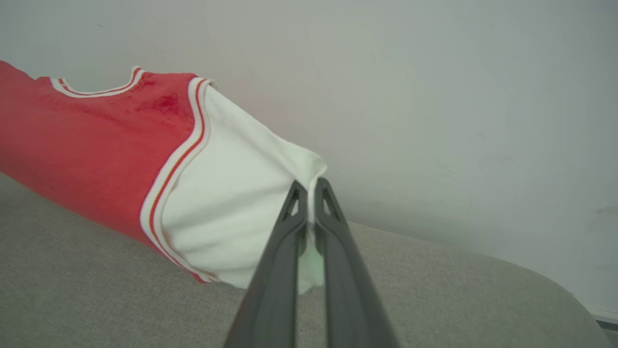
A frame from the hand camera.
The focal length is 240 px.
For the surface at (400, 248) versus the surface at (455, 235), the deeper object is the surface at (455, 235).
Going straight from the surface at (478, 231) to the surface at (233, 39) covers 53.6 cm.
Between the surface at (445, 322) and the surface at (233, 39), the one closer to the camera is the surface at (445, 322).
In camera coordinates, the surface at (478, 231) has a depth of 44.6 cm.
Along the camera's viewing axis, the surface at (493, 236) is 44.6 cm out.
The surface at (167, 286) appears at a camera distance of 22.0 cm.
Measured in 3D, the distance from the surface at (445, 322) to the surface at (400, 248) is 8.8 cm.
